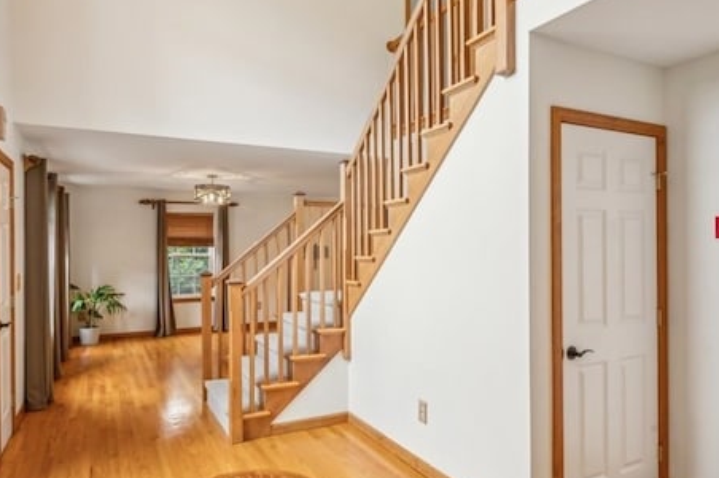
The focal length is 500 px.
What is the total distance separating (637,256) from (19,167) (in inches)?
177

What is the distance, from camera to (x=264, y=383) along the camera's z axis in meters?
3.69

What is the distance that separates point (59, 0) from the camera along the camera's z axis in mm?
3767

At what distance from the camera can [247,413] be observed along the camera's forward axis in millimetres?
3615

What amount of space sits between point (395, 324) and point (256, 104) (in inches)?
93.1

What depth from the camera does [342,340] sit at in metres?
3.93

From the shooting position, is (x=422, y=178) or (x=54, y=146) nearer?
(x=422, y=178)

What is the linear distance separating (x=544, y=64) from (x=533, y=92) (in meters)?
0.16

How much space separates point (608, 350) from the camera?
2493mm

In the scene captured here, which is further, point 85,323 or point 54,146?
point 85,323

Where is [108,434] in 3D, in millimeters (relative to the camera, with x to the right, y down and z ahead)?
(-1868, 1461, 3699)

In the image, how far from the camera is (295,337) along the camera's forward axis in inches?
149

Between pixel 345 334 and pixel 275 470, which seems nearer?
pixel 275 470

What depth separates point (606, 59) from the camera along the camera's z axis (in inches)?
98.5

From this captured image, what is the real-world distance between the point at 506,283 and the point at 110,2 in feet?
12.2

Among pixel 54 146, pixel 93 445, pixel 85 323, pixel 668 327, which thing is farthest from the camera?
pixel 85 323

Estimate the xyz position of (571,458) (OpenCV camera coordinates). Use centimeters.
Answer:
(101, 105, 236)

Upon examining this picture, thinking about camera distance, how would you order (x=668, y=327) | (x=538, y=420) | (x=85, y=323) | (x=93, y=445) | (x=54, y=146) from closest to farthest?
(x=538, y=420) → (x=668, y=327) → (x=93, y=445) → (x=54, y=146) → (x=85, y=323)

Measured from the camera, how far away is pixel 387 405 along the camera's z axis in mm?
3434

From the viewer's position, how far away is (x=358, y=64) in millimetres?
4933

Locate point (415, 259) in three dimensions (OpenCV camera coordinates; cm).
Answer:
(35, 13, 312)

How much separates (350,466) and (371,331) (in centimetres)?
92

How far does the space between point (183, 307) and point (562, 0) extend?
762cm
